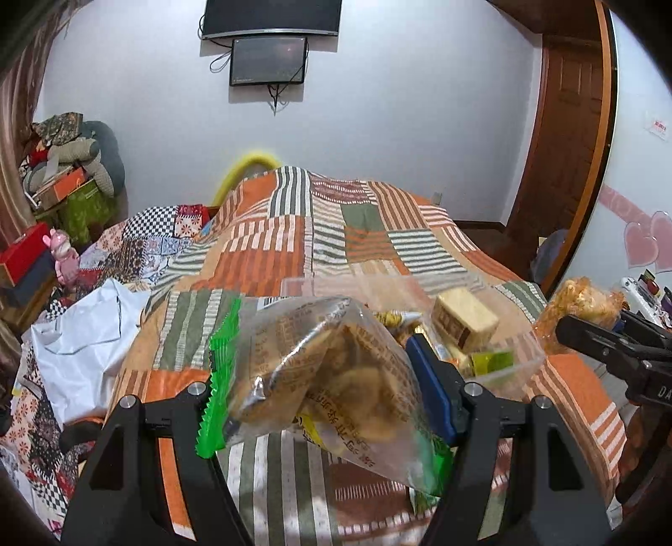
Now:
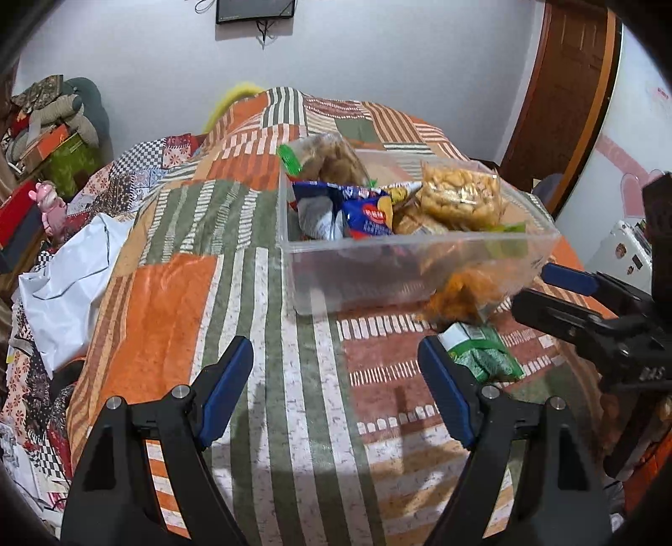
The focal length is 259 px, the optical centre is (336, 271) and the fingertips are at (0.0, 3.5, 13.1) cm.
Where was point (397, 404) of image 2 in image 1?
[371, 515]
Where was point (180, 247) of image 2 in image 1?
[191, 361]
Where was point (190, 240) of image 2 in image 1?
[200, 357]
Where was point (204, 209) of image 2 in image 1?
[212, 322]
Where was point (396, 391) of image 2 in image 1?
[371, 505]
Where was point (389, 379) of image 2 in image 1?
[367, 494]
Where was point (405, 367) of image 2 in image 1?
[381, 486]
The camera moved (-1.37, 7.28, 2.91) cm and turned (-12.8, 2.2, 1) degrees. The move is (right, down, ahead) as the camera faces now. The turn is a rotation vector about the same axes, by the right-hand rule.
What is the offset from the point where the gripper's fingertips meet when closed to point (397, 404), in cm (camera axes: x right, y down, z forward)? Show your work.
In image 1: (371, 515)
Lens distortion: too large to triangulate
Depth by eye: about 14.2 cm
Right of the camera: about 3.7 cm
Down from the camera: about 8.3 cm
From the fingertips = (right, down, depth) - fingertips = (3.7, 8.3, 14.2) - (0.0, 3.5, 13.1) = (3.7, 4.8, 1.1) cm
Between the fingers? no
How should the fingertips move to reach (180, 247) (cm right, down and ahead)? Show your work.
In image 1: (191, 361)
Lens distortion: too large to triangulate
Depth by eye: about 23.1 cm
Right of the camera: about -16.1 cm
Down from the camera: about -2.5 cm
From the fingertips = (right, down, depth) - fingertips = (-16.1, -2.5, 23.1) - (0.0, 3.5, 13.1) = (-16.1, -6.0, 10.0) cm
Between the fingers? no
